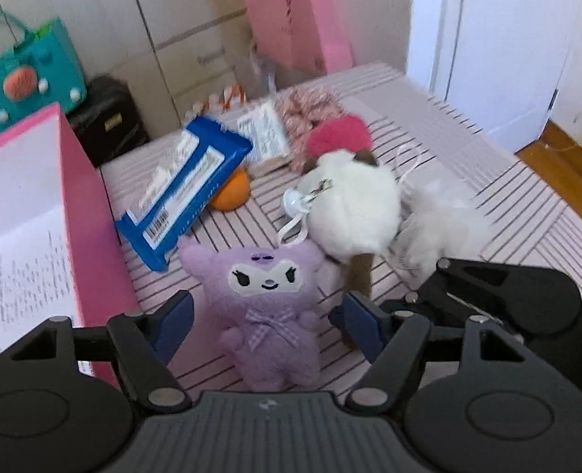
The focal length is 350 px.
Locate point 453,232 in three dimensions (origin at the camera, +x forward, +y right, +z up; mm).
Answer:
(230, 117, 2)

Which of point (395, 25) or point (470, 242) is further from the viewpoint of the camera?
point (395, 25)

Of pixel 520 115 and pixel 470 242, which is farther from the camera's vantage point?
pixel 520 115

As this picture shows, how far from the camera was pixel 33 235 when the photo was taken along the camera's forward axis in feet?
0.973

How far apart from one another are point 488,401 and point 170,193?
0.871 feet

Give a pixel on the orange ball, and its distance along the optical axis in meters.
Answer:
(232, 194), 0.284 meters

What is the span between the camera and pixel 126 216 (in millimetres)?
288

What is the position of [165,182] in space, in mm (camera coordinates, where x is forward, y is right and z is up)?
(278, -107, 45)

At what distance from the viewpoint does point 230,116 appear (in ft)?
1.278

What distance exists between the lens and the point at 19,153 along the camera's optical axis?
250mm

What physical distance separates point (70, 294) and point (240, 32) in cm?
105.8

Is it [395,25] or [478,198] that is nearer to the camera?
[478,198]

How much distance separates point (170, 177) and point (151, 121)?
908mm

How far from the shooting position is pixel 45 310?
248mm

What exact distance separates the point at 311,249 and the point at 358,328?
131 mm

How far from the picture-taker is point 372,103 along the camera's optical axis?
0.388 meters

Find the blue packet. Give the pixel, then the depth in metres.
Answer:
(187,189), 0.264 metres

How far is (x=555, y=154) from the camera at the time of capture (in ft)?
4.049

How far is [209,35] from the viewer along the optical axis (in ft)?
3.142
